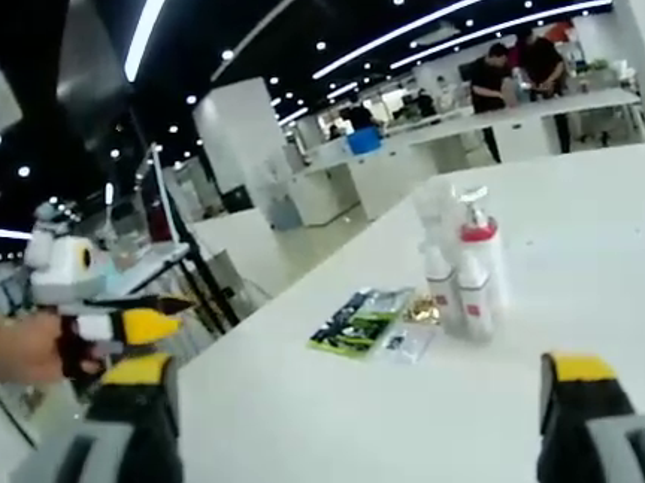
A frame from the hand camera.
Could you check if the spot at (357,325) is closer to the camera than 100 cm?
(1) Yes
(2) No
1
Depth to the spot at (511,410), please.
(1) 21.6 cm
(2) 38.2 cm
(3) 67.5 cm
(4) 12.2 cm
1
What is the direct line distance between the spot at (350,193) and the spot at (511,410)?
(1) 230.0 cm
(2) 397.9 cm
2
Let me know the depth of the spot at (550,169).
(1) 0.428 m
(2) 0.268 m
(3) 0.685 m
3
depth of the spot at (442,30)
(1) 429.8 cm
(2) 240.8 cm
1
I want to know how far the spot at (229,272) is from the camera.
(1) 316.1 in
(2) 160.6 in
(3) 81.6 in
3
